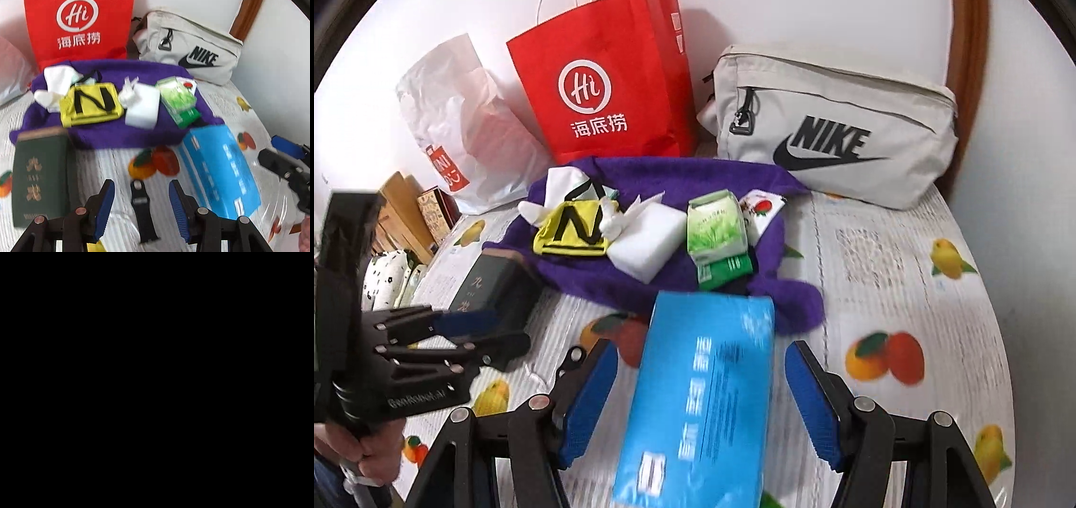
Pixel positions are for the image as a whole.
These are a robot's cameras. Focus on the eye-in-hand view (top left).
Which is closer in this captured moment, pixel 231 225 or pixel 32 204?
pixel 231 225

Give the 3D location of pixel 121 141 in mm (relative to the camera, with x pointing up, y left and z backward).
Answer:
(-22, 48, -206)

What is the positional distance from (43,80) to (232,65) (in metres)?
0.511

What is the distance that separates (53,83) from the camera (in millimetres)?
211

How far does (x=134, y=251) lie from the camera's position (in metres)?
0.133

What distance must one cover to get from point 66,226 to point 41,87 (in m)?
0.264

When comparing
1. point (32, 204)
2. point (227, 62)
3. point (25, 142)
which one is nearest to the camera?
point (32, 204)

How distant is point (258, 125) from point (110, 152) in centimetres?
44.0

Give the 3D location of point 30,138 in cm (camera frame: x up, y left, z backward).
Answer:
(-1.0, 15.0, -12.7)

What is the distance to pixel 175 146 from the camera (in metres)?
0.247

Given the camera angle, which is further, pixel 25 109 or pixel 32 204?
pixel 25 109

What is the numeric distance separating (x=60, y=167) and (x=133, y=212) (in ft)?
0.367

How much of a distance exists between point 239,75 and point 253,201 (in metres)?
0.597

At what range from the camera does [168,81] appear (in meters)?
0.290

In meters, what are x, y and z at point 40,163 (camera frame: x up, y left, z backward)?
(-0.037, 0.123, -0.116)

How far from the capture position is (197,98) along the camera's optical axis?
30.1cm

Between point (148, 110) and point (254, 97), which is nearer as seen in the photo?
point (148, 110)

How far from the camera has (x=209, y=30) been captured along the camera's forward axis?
1.071 ft

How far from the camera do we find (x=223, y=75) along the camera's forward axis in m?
0.406

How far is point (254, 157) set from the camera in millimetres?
291

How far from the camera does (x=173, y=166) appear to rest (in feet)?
0.742

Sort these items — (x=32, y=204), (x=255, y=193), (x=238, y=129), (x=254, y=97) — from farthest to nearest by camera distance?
(x=254, y=97) > (x=238, y=129) > (x=255, y=193) > (x=32, y=204)

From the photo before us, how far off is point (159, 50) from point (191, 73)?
11.0cm
